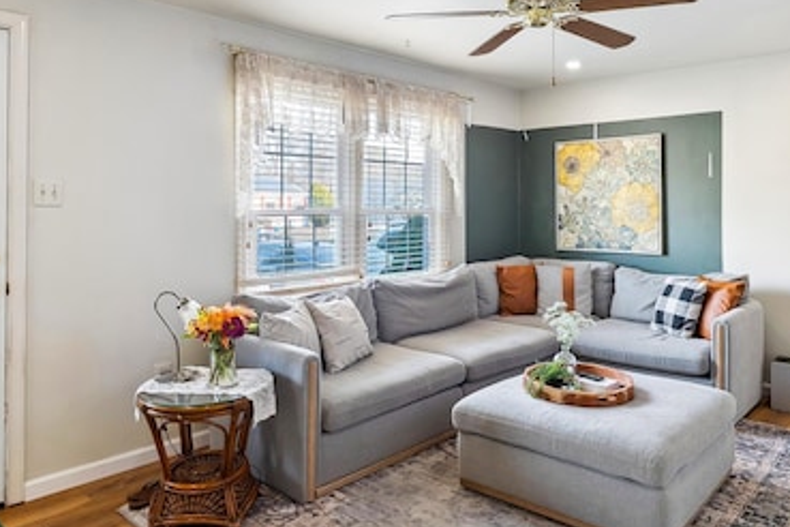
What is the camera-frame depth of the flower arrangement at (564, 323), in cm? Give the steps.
Opposite edges: (542, 310), (579, 337)
Physical span parallel to the image plane ≈ 22.4 cm
Span in the image = sqrt((579 - 542)^2 + (337 - 310)^2) = 46 px
Focal length ≈ 600 px
Depth = focal length * physical span / span in the image = 600 * 22.4 / 46 = 292.2 cm
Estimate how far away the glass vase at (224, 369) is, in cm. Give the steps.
Opposite edges: (223, 346), (223, 387)
Physical span parallel to the image plane ≈ 18.1 cm
Span in the image = 387 - 346 = 41 px
Depth = focal length * physical span / span in the image = 600 * 18.1 / 41 = 264.9 cm
